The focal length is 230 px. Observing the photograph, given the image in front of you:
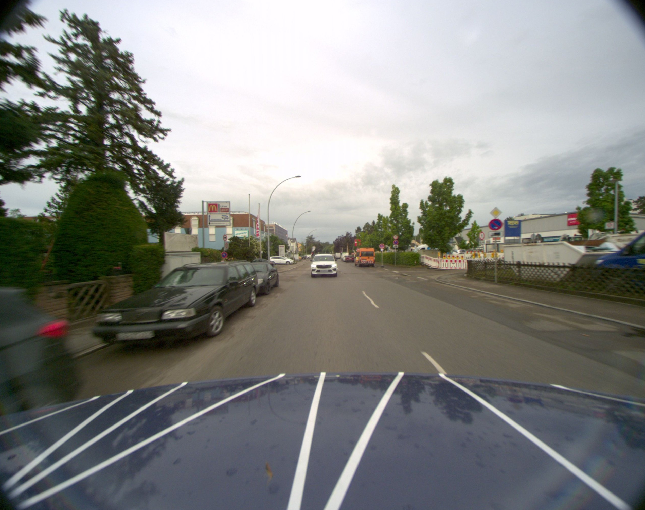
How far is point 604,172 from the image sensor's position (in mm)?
23201

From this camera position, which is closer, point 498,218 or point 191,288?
point 191,288

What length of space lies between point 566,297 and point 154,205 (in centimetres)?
1773

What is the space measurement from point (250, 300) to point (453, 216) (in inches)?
871

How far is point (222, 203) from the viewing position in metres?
12.7

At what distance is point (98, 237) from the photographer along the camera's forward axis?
21.6ft

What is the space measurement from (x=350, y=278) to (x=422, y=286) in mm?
5196

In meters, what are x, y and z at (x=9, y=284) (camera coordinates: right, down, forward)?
(-5.84, 0.54, 4.33)

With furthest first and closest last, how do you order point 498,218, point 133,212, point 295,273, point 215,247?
point 215,247
point 295,273
point 498,218
point 133,212

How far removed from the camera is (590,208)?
24.0 metres

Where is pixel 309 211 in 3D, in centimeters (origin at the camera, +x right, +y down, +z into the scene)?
(-237, -831, 4402)

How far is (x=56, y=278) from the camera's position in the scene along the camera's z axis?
21.0 ft

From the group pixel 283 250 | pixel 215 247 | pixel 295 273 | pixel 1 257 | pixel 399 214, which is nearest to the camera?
pixel 1 257

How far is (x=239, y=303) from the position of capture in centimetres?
595

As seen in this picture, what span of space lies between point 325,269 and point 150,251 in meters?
11.0

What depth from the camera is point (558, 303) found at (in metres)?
7.40

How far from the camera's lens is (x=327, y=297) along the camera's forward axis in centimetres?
884

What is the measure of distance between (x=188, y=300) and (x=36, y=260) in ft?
10.7

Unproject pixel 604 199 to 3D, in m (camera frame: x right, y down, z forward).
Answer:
(27.92, -5.47, 22.74)

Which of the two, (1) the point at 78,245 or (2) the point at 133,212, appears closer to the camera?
(1) the point at 78,245

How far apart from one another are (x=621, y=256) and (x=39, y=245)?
15.6 m

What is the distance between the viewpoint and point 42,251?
4.67m
